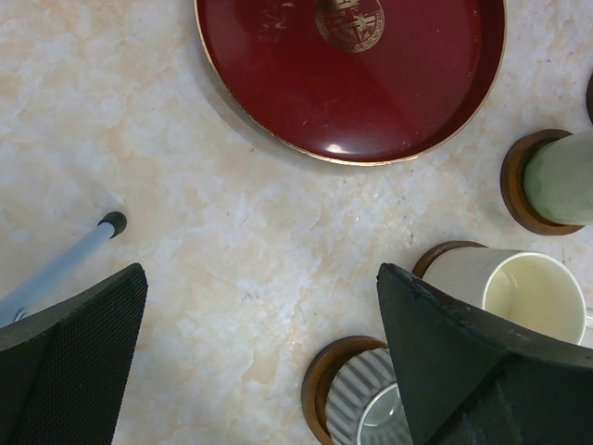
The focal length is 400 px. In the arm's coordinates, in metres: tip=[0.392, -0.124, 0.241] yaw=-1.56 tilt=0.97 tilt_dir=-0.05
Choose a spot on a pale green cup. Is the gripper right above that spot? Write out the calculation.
Pale green cup: pixel (586, 173)
Where the gripper would land: (238, 267)
Offset right in the picture ≈ 0.283 m
Offset up in the picture ≈ 0.078 m
Picture right, in the arm's axes = (cos(yaw), sin(yaw)) = (cos(-1.56), sin(-1.56)) = (0.011, -1.000)
Picture up, in the arm's axes = (-sin(yaw), cos(yaw)) = (1.000, 0.011)
Move = offset right · picture right + offset up · picture up = 0.283 · (0.011, -1.000) + 0.078 · (1.000, 0.011) = (0.081, -0.282) m
Goal = tip + move = (0.392, -0.124) + (0.081, -0.282) = (0.473, -0.406) m
Length of the move = √(0.081² + (-0.282)²) = 0.293 m
Lined up (within 0.02 m)? 0.293 ≥ 0.02, so no
